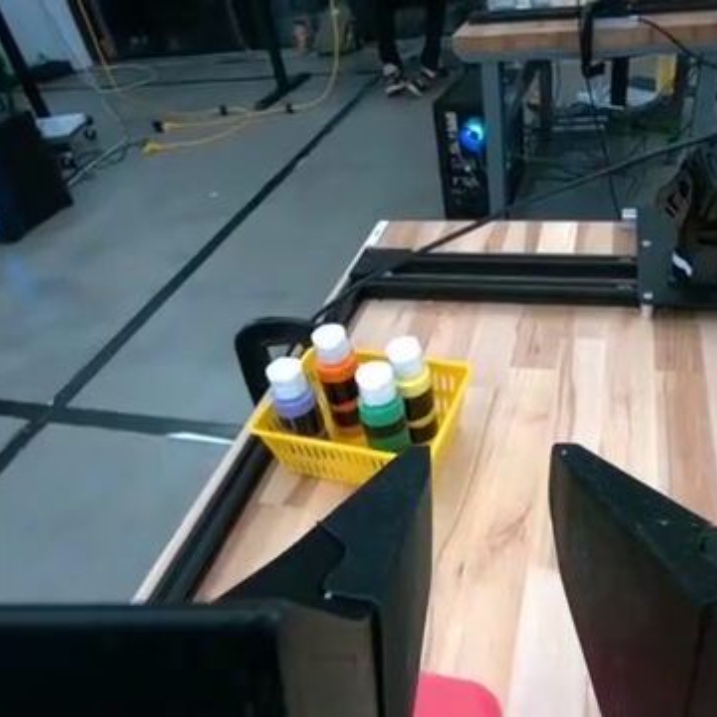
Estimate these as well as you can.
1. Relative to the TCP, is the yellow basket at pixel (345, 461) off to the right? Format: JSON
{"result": false}
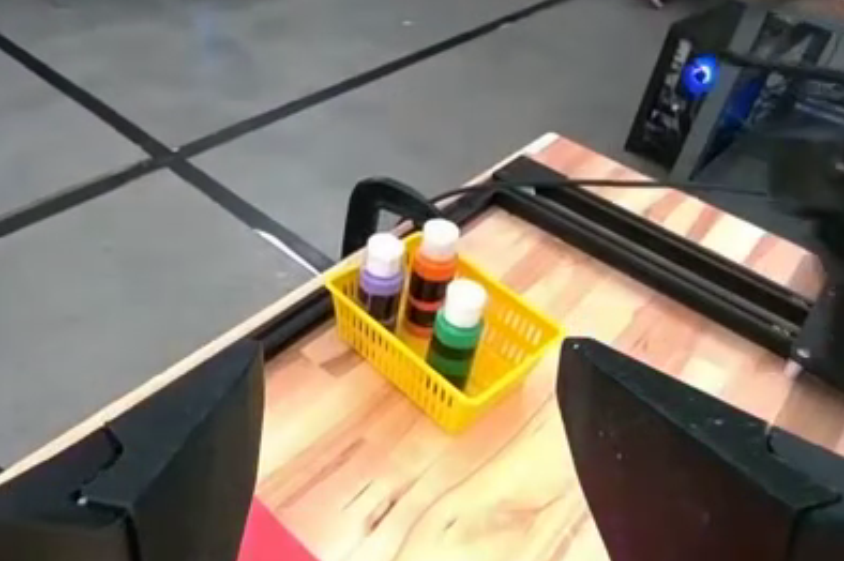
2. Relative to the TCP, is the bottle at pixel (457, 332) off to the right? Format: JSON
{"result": true}
